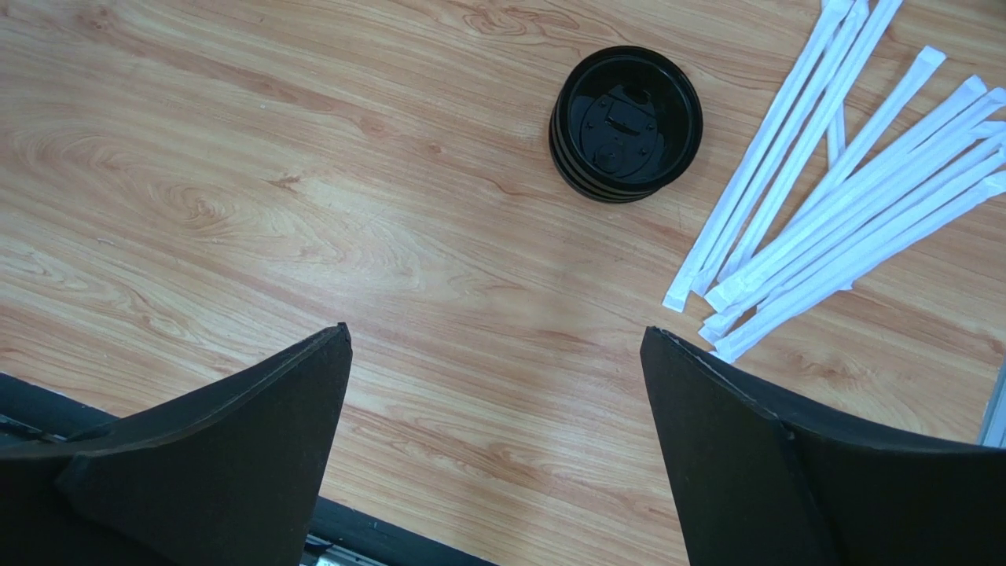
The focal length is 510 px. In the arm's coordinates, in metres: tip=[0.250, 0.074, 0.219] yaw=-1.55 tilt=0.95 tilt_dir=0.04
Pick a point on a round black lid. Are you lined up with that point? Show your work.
Round black lid: pixel (626, 115)
Going straight down, the gripper lands at: (508, 327)
Error right in the image ≈ 0.076 m
Error up in the image ≈ 0.132 m
Image right, in the arm's axes = (cos(yaw), sin(yaw)) = (cos(-1.55), sin(-1.55)) = (0.021, -1.000)
Image up, in the arm's axes = (-sin(yaw), cos(yaw)) = (1.000, 0.021)
Move = error right * image right + error up * image up = 0.076 * (0.021, -1.000) + 0.132 * (1.000, 0.021) = (0.134, -0.073) m
Goal = tip + move = (0.250, 0.074) + (0.134, -0.073) = (0.384, 0.001) m
Length of the move = sqrt(0.134^2 + (-0.073)^2) = 0.153 m
Lined up (within 0.02 m)? 0.153 >= 0.02, so no
